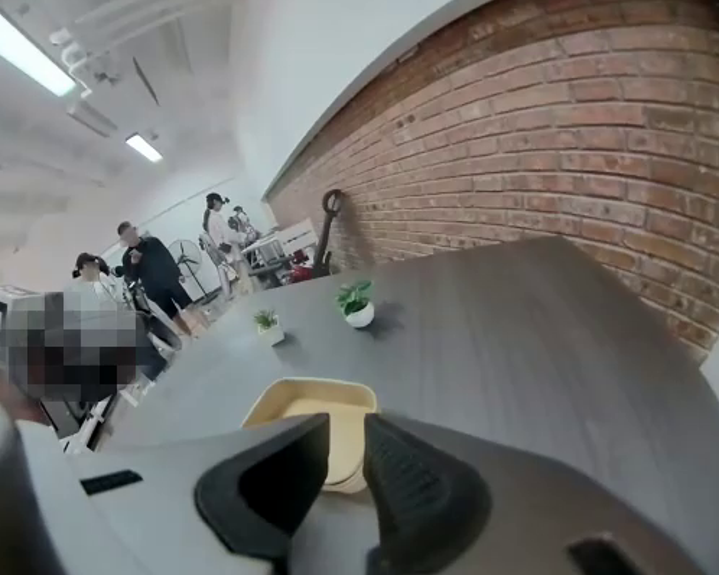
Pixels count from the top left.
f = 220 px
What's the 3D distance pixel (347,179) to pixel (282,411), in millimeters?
I'd say 1455 millimeters.

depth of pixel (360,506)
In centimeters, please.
Its depth is about 15.7 centimeters.

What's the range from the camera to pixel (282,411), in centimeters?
It's roughly 26.7 centimeters from the lens.

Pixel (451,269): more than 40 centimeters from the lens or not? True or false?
True.

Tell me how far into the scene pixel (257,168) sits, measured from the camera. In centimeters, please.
About 297.4 centimeters.

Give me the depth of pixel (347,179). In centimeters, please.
Close to 140.6 centimeters.

